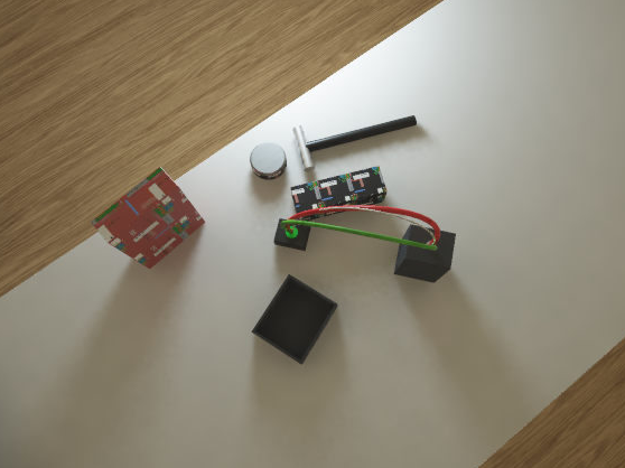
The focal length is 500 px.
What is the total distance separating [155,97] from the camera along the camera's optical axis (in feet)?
7.214

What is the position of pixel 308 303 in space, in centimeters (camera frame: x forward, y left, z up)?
(108.5, 0.8, -15.3)

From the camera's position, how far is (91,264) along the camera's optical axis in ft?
3.684

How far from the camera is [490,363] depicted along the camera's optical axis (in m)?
1.046

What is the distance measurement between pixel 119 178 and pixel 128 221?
129.6 centimetres

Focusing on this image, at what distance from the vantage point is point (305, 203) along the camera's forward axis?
3.544 ft

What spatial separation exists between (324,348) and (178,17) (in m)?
1.894

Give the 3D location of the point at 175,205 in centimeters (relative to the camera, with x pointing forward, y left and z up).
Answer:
(97.7, 27.0, 5.6)

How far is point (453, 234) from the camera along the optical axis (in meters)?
0.969

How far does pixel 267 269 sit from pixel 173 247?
21.8 centimetres

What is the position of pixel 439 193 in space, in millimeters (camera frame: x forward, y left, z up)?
(1153, -297, 96)

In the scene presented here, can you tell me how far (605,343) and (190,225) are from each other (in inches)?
36.60

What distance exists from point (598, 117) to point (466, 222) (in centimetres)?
43.6

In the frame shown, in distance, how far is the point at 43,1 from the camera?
2.355 m

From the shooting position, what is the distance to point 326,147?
1.175 meters

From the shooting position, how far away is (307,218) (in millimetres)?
1127

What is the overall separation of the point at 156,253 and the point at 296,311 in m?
0.329

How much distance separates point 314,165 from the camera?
1.162 metres
